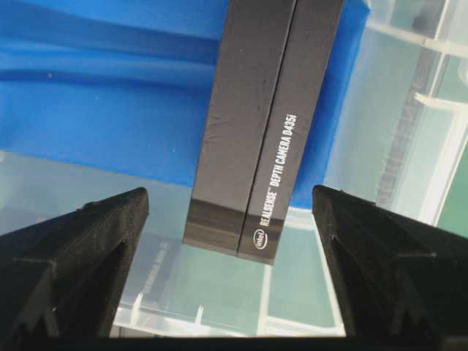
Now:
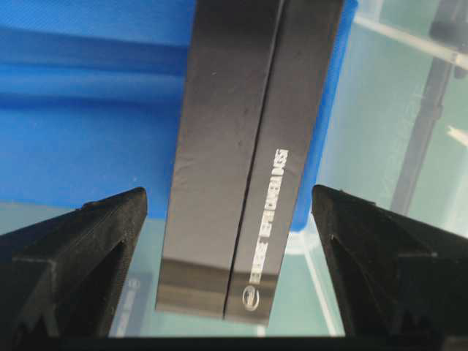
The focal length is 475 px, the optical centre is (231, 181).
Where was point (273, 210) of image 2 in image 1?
[282, 165]
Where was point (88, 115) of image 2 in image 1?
[139, 94]
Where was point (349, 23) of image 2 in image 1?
[362, 27]
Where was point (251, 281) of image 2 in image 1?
[262, 223]
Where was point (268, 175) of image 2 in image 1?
[280, 135]
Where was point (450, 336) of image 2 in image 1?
on the gripper
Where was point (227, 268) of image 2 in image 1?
[243, 211]
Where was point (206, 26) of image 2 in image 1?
[237, 13]
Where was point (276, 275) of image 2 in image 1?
[282, 220]
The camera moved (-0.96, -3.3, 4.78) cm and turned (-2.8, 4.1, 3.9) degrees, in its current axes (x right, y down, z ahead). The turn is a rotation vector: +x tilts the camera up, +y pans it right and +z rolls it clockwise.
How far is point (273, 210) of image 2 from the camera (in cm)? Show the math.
Match in image 1: (282, 165)
Lens distortion: small
Corrected for the turn = (282, 165) rotated by (2.8, -4.1, -3.9) degrees = (246, 140)
Disparity in y = 140 - 210 = -70 px
Pixels from centre = 140 - 181 = -41 px
Depth = (focal length × move down - pixels from centre × move ahead) / disparity = (475 × (-3.3) - (-41) × 4.78) / (-70) = (-1567.5 - (-195.98)) / (-70) = -1371.52 / (-70) = 19.6 cm
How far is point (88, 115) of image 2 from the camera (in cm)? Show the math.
Match in image 1: (139, 94)
Lens distortion: small
Corrected for the turn = (139, 94) rotated by (2.8, -4.1, -3.9) degrees = (95, 76)
Disparity in y = 76 - 115 = -39 px
Pixels from centre = 76 - 181 = -105 px
Depth = (focal length × move down - pixels from centre × move ahead) / disparity = (475 × (-3.3) - (-105) × 4.78) / (-39) = (-1567.5 - (-501.9)) / (-39) = -1065.6 / (-39) = 27.3 cm
